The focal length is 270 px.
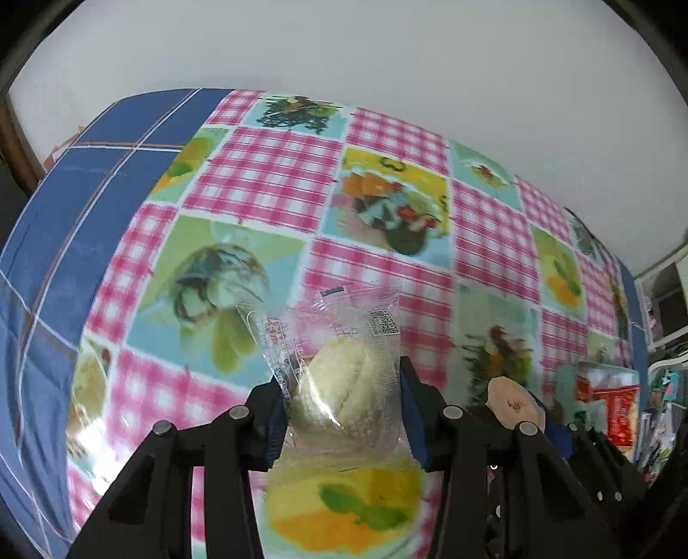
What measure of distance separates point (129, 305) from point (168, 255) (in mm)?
51

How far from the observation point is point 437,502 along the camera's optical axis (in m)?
0.147

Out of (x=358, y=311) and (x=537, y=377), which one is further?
(x=537, y=377)

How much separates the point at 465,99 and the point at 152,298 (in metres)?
0.398

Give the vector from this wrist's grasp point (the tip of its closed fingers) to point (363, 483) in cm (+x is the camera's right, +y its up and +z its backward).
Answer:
(1.4, -9.3, -1.6)

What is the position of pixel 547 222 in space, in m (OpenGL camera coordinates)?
(0.296, 0.106, -0.288)

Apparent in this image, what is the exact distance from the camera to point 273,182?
0.700 feet

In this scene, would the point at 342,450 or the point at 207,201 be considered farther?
the point at 207,201

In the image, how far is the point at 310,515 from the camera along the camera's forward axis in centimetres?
13.1

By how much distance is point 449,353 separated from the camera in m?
0.193

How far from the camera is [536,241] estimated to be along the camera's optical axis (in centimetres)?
26.5

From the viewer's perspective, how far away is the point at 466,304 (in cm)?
21.1

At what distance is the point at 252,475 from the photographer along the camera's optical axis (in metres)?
0.135

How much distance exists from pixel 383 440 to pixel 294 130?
0.290 m

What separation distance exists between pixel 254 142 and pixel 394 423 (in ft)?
0.894

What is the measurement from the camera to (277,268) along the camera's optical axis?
0.189m

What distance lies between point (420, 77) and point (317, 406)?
0.353m

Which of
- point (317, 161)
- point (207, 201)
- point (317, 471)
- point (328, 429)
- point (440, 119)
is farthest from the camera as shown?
point (440, 119)

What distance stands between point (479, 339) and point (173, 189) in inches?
12.10

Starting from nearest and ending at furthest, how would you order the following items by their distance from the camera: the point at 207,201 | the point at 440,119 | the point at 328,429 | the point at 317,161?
the point at 328,429, the point at 207,201, the point at 317,161, the point at 440,119

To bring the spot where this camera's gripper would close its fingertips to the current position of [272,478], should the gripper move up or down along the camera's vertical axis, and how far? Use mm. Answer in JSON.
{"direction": "down", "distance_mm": 84}

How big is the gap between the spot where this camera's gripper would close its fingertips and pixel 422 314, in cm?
9.5

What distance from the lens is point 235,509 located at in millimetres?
40

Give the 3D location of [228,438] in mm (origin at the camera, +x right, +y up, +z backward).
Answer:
(-33, -41, -63)

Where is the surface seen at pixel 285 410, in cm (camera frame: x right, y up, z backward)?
(-2.1, -4.3, -9.1)

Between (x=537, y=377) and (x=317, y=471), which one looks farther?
(x=537, y=377)

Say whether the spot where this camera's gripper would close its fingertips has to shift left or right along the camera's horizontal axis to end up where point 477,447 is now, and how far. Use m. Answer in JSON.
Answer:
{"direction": "right", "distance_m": 0.038}
